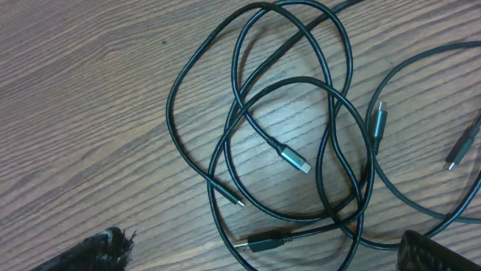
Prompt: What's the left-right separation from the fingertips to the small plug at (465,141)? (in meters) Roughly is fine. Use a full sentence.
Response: Measured sideways from the fingers, the position of the small plug at (465,141) is 0.16 meters right.

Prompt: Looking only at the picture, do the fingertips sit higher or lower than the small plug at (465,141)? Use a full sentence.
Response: The fingertips are lower in the picture.

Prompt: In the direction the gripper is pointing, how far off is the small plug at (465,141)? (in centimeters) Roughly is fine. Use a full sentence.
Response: The remaining forward travel before the fingers are even with the small plug at (465,141) is 13 centimeters.

